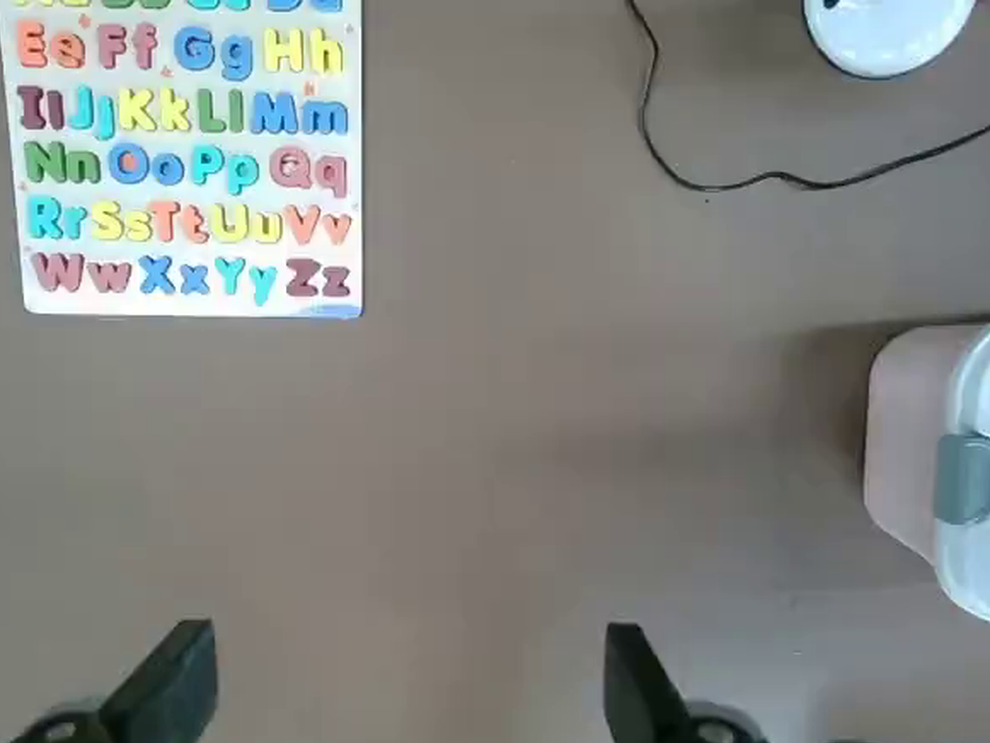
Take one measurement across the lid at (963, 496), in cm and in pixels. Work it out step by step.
Physical span ≈ 18.5 cm
Opposite edges: (963, 355), (963, 607)
Span in the image = 607 - 355 = 252 px
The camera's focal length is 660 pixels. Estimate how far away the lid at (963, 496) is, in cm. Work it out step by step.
Depth = focal length × physical span / span in the image = 660 × 18.5 / 252 = 48.5 cm
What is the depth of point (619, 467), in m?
0.619
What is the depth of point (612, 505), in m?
0.626
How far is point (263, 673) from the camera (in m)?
0.656
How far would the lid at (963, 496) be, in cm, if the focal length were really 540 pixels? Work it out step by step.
Depth = focal length × physical span / span in the image = 540 × 18.5 / 252 = 39.6 cm
